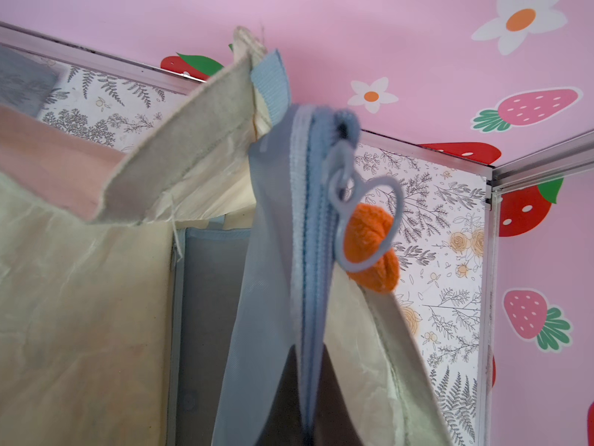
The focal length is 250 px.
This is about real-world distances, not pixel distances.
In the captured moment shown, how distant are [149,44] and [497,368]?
25.09 inches

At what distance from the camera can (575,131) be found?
29.7 cm

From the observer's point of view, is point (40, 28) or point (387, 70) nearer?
point (387, 70)

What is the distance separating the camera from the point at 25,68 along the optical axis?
310 millimetres

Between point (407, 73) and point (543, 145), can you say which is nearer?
point (407, 73)

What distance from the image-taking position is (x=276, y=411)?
6.5cm

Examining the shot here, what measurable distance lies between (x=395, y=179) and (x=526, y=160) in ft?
0.672

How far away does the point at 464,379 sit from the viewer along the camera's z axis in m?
0.343

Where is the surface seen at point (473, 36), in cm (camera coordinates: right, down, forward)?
(16.0, -15.7, 21.6)

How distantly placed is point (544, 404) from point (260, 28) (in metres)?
0.541

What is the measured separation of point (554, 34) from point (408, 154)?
0.189m

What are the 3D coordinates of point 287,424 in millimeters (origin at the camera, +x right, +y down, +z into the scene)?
(-2, 45, 62)

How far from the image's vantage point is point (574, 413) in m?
0.283

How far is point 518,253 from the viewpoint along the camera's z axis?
0.382m

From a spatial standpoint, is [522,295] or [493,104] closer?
[493,104]

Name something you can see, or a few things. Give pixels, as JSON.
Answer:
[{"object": "pencil pouch", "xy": [274, 270]}]

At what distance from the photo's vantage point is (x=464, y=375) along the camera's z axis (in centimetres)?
34.3

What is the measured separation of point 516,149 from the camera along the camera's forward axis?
1.167 feet
